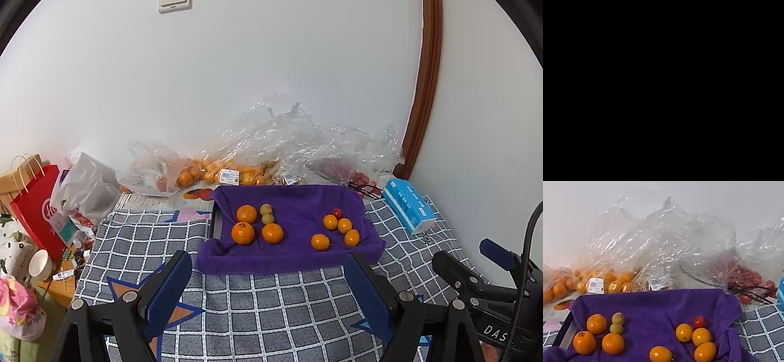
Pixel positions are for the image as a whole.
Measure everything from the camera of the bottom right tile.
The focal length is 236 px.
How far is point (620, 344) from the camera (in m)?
0.389
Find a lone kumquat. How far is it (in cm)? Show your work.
Position in the image: (660, 356)
Edges: (649, 356), (672, 356)
Size in the image = 672 - 649 = 23 px
Physical size ≈ 3.7 cm
Distance from the camera = focal length · physical size / size in the image = 236 · 3.7 / 23 = 38.0 cm
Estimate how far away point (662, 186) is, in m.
0.514
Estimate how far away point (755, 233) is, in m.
0.581
